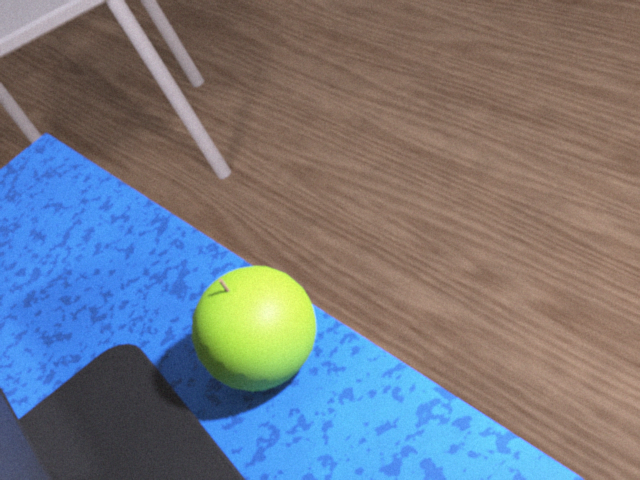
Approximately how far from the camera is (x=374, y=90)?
6.702ft

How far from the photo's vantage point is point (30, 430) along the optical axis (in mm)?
713

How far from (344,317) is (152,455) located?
1000 millimetres

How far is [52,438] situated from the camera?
0.698m

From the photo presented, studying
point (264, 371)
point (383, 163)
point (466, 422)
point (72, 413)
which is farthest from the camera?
point (383, 163)

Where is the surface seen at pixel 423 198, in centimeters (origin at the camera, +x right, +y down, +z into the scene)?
(17.5, -7.0, 176.0)

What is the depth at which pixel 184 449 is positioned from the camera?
2.107 feet

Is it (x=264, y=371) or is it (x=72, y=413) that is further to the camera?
(x=72, y=413)

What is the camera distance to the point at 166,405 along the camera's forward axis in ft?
2.217

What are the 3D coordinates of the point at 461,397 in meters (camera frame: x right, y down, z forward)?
(0.196, 0.218, 1.438)

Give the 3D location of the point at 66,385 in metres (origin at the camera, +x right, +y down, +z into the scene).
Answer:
(-0.178, 0.102, 0.731)

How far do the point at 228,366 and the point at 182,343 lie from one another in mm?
112

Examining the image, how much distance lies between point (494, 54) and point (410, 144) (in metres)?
0.258

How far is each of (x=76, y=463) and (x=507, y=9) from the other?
1592mm

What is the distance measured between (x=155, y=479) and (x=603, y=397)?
2.796 feet

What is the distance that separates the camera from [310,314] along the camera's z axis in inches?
25.19

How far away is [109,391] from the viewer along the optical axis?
2.323 feet

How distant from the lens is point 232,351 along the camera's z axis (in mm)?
617

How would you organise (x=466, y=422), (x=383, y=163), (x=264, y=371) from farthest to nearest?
(x=383, y=163) → (x=264, y=371) → (x=466, y=422)

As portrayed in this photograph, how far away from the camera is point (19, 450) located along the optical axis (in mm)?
548

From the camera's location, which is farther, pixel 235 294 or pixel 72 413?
pixel 72 413

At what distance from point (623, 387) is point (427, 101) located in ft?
2.546
